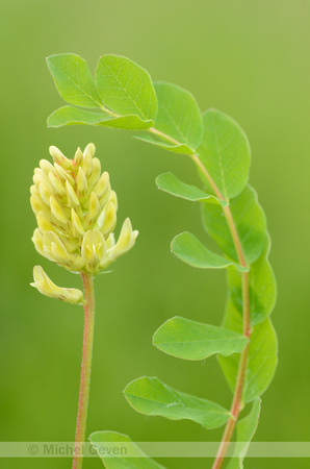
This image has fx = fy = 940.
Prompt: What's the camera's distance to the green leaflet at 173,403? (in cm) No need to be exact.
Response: 29 centimetres

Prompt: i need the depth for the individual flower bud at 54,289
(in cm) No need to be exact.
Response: 26 centimetres

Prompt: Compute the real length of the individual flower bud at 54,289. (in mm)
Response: 16 millimetres

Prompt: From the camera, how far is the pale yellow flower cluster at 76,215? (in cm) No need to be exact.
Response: 26 centimetres

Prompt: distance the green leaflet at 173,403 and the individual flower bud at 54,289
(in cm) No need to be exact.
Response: 5 centimetres

